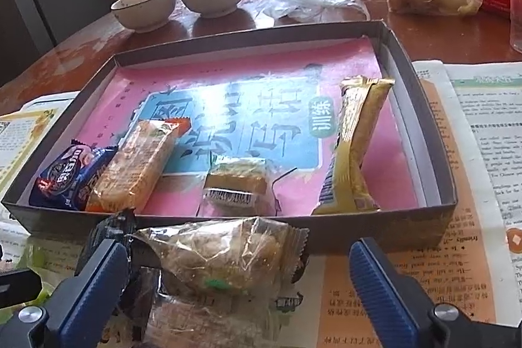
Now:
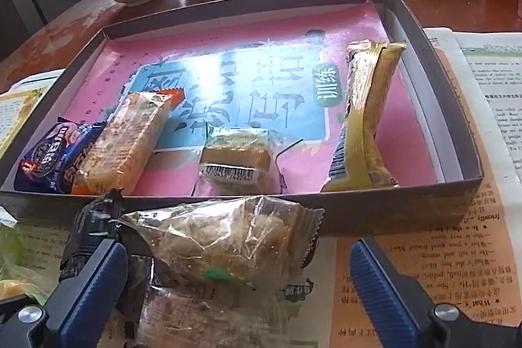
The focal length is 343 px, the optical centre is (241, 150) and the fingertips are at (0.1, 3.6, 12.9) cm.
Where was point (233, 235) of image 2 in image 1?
[232, 250]
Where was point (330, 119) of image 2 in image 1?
[323, 149]
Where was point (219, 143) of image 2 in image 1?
[221, 170]
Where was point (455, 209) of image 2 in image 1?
[435, 231]
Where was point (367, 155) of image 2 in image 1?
[353, 183]
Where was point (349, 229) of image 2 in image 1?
[335, 249]
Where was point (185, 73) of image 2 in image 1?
[192, 102]
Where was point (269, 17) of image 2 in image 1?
[270, 50]
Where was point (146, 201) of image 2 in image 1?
[156, 220]
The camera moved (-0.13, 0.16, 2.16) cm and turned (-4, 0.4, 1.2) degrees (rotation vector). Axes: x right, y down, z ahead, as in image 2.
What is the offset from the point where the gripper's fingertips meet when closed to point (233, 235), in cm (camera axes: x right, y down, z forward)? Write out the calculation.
Same point in image 1: (232, 250)
Lens distortion: too large to triangulate
Depth by eye ≈ 11.9 cm
Right of the camera = (x - centre x) * depth / focal length = (233 - 241) * 11.9 / 343 = -0.3 cm
Down from the camera = (y - centre y) * depth / focal length = (235 - 150) * 11.9 / 343 = 2.9 cm
From the fingertips = (right, down, depth) - fingertips = (-0.3, 2.9, 11.9) - (0.1, 3.6, 12.9) = (-0.4, -0.7, -1.0) cm
Between the fingers? yes
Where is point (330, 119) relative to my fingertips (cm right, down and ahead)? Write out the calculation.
Same point in image 1: (323, 149)
Lens distortion: small
Corrected for the turn = (323, 149) rotated by (4, -0.4, -1.2) degrees = (320, 123)
Shift in x = 320 - 330 = -10 px
Pixels from centre = 320 - 241 = 79 px
Depth = (focal length * move right - pixels from centre * move ahead) / shift = (343 * (-0.13) - 79 * 2.16) / (-10) = (-44.59 - 170.64) / (-10) = -215.23 / (-10) = 21.5 cm
Right of the camera ≈ 5.8 cm
Down from the camera ≈ -2.1 cm
From the fingertips = (right, down, depth) - fingertips = (5.8, -2.1, 21.5) - (0.1, 3.6, 12.9) = (5.7, -5.7, 8.6) cm
Between the fingers? no
